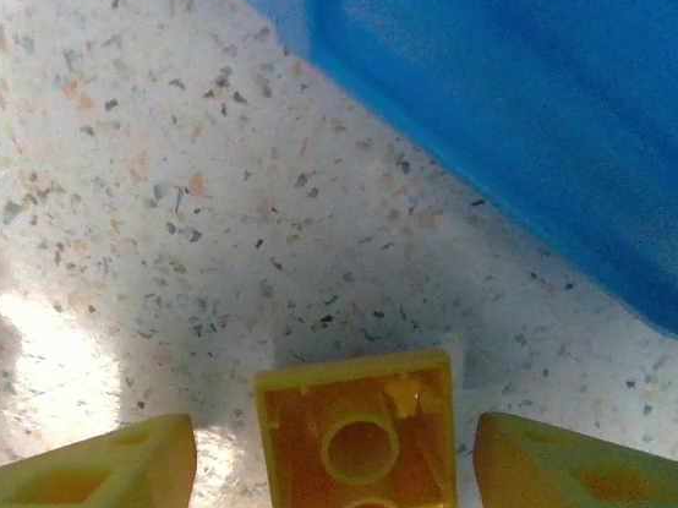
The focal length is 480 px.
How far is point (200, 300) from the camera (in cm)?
9.4
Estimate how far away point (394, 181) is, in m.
0.092
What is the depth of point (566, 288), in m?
0.100
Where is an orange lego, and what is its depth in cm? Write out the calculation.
Location: (394, 443)
Edges: (265, 457), (452, 448)
Size in pixels = sqrt((452 - 265)^2 + (457 - 448)^2) = 187 px
Actual size: about 3.2 cm
Distance = focal length * actual size / size in pixels = 480 * 3.2 / 187 = 8.2 cm
